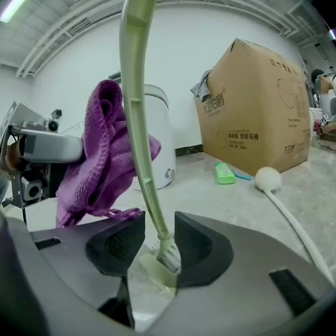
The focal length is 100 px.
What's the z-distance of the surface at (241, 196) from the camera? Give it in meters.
0.321

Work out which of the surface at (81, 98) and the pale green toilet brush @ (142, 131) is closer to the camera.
pale green toilet brush @ (142, 131)

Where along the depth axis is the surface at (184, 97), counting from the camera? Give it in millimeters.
928

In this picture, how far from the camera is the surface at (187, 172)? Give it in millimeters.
638

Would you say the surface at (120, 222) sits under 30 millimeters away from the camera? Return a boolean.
False

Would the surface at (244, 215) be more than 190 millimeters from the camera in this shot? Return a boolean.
True

